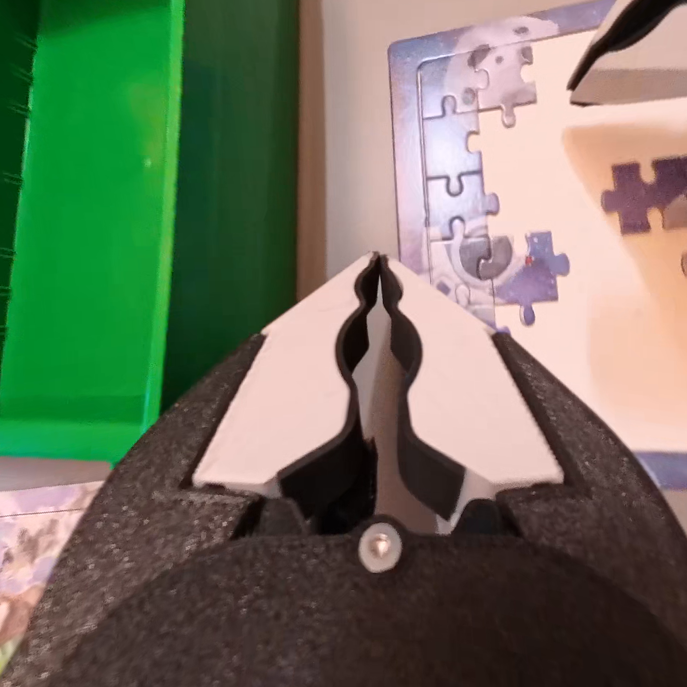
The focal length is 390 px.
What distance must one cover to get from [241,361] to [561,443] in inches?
2.65

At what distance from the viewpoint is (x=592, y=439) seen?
68 millimetres

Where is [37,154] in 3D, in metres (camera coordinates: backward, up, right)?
(-0.256, 0.121, -0.191)

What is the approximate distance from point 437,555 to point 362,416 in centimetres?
13.6

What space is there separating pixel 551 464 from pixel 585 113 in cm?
17.1

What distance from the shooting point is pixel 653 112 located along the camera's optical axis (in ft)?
0.475

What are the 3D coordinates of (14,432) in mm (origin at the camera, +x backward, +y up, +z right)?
(-186, -35, -135)

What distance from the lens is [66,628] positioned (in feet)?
0.185

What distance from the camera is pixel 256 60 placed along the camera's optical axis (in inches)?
5.83

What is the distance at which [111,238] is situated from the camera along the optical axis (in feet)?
0.776

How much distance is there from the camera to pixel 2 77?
24.5 centimetres

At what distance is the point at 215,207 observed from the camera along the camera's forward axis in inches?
4.78

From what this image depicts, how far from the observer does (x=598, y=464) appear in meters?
0.064

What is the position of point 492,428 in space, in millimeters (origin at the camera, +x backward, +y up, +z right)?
(-72, -15, 28)

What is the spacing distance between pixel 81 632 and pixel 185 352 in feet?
0.208

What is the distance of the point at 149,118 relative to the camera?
22.9cm

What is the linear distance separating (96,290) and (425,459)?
234 mm

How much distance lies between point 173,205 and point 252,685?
0.314ft
